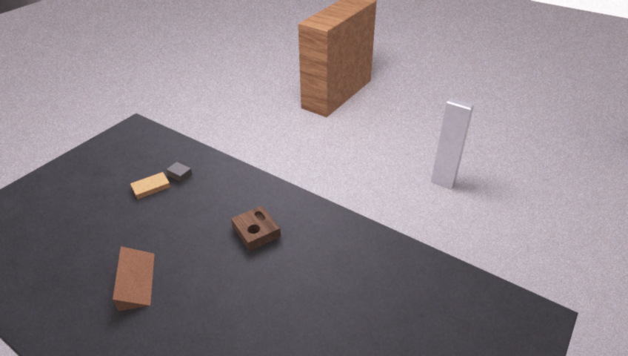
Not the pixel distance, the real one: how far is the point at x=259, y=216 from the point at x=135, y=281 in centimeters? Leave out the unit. 29.8
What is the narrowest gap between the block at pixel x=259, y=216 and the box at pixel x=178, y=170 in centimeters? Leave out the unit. 21.9
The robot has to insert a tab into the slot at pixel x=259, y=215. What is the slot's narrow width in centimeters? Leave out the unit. 1.7
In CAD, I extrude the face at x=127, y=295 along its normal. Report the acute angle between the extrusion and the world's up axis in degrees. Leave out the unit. 32
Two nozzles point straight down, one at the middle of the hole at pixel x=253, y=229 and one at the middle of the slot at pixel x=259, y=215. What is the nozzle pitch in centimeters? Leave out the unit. 4.2
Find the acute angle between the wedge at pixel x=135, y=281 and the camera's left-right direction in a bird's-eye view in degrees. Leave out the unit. 79
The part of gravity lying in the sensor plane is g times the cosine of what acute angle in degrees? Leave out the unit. 40
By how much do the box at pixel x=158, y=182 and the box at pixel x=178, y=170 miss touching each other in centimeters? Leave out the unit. 0.9
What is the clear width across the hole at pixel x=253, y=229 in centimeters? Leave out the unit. 2.8
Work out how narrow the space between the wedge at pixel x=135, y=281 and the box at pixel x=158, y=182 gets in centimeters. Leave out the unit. 18.9
